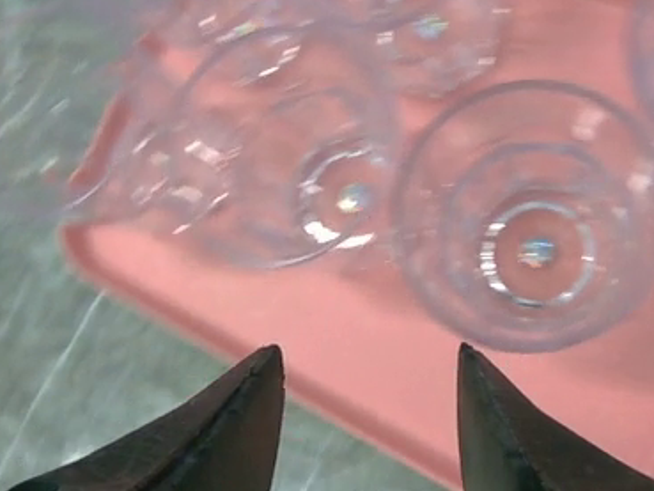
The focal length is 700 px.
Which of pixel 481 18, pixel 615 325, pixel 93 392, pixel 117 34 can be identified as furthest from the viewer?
pixel 117 34

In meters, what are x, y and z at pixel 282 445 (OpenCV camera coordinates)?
(-0.020, 0.091, 0.316)

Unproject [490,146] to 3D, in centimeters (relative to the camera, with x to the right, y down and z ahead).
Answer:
(7.1, -4.3, 30.2)

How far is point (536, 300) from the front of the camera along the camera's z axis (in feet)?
0.94

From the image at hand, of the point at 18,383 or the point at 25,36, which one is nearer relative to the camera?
the point at 18,383

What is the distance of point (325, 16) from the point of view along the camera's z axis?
0.34m

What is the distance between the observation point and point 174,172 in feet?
1.16

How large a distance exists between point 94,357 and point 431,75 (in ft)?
0.70

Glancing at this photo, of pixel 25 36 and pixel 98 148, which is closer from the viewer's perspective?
pixel 98 148

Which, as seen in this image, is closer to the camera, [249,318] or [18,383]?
[249,318]

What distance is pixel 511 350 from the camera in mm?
275

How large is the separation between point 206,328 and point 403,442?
0.11 meters

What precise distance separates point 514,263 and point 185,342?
16.1cm

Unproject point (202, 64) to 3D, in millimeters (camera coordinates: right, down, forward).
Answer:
(-61, -89, 357)

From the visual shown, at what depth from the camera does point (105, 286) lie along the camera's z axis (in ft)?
1.18

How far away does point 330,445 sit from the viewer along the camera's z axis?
1.012 feet

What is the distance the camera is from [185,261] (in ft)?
1.13

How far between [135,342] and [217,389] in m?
0.24

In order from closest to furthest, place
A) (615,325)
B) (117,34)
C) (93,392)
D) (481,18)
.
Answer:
1. (615,325)
2. (481,18)
3. (93,392)
4. (117,34)

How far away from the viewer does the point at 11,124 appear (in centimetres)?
39.7

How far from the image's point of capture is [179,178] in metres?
0.35

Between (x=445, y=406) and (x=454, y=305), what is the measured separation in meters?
0.04

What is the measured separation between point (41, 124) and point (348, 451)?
239 mm
